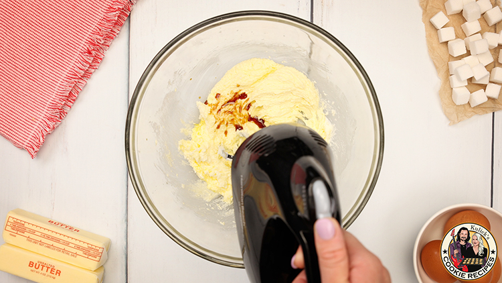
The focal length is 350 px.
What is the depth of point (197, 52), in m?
0.360
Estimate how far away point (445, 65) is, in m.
0.415
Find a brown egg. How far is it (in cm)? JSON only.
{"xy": [466, 219], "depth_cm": 38.4}
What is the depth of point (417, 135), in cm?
42.0
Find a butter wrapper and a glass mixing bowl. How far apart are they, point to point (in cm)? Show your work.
Butter wrapper: at (55, 239), depth ≈ 39.9 cm
Glass mixing bowl: at (195, 83), depth ≈ 37.5 cm
Difference in the image plane ≈ 23.7 cm
Depth difference = 39.9 − 37.5 = 2.4 cm
Total distance = √(difference in the image plane² + depth difference²) = √(23.7² + 2.4²) = 23.8 cm
